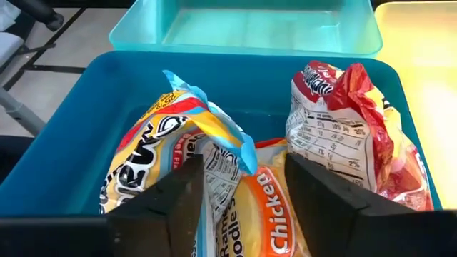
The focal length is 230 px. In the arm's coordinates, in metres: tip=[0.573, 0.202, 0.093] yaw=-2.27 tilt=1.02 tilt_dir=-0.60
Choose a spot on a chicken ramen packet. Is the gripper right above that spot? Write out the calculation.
Chicken ramen packet: at (184, 128)
Where the gripper would land: (251, 175)
Gap right in the image ≈ -0.024 m
Gap up in the image ≈ 0.007 m
Image right, in the arm's axes = (cos(yaw), sin(yaw)) = (cos(-2.27), sin(-2.27)) = (-0.644, -0.765)
Image up, in the arm's axes = (-sin(yaw), cos(yaw)) = (0.765, -0.644)
Move = gap right × image right + gap up × image up = -0.024 × (-0.644, -0.765) + 0.007 × (0.765, -0.644) = (0.021, 0.014) m
New position = tip + move = (0.573, 0.202) + (0.021, 0.014) = (0.594, 0.216) m
Distance to move = √(0.021² + 0.014²) = 0.025 m
Lined up (within 0.02 m)? 0.025 ≥ 0.02, so no
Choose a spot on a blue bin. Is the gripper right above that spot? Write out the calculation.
Blue bin: at (310, 28)
Where the gripper would land: (251, 175)
Gap right in the image ≈ 0.089 m
Gap up in the image ≈ 0.246 m
Image right, in the arm's axes = (cos(yaw), sin(yaw)) = (cos(-2.27), sin(-2.27)) = (-0.644, -0.765)
Image up, in the arm's axes = (-sin(yaw), cos(yaw)) = (0.765, -0.644)
Move = gap right × image right + gap up × image up = 0.089 × (-0.644, -0.765) + 0.246 × (0.765, -0.644) = (0.131, -0.227) m
New position = tip + move = (0.573, 0.202) + (0.131, -0.227) = (0.704, -0.025) m
Distance to move = √(0.131² + (-0.227)²) = 0.262 m
Lined up (within 0.02 m)? 0.262 ≥ 0.02, so no
